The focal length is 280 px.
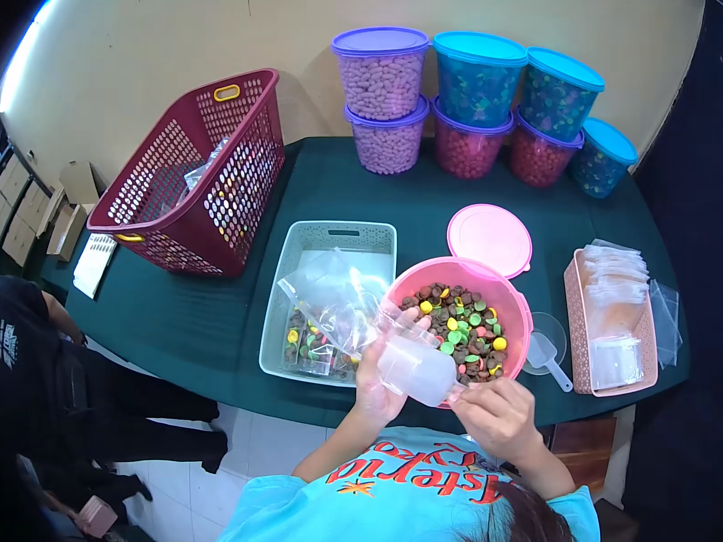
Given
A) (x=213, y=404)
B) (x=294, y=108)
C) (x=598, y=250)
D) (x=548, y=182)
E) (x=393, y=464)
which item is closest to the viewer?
(x=393, y=464)

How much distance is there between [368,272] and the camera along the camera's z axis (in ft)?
1.98

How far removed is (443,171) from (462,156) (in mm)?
87

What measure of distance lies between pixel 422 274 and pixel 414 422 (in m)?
0.26

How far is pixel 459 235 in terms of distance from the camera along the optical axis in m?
0.59

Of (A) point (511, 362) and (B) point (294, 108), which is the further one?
(B) point (294, 108)

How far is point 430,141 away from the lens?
0.70 meters

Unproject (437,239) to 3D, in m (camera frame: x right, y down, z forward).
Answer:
(0.169, -0.071, 0.600)

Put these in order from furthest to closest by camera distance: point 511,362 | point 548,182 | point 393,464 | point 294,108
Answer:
point 294,108 > point 548,182 > point 511,362 > point 393,464

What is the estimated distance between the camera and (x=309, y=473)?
294mm

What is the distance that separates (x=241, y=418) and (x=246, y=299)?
0.96m

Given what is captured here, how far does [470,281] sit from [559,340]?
247 millimetres

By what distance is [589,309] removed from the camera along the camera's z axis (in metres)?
0.40

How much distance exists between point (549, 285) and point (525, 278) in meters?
0.06

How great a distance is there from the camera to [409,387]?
252mm

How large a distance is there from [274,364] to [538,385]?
0.52 meters

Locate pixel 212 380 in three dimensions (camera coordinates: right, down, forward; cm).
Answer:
(-33.8, 24.4, 52.2)

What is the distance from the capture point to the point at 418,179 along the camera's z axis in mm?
692

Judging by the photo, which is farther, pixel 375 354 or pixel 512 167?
pixel 512 167

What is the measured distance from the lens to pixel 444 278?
45.7cm

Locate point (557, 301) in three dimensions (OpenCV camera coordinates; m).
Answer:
(0.421, 0.071, 0.490)

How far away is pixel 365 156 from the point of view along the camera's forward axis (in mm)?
676

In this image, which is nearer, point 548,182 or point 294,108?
point 548,182
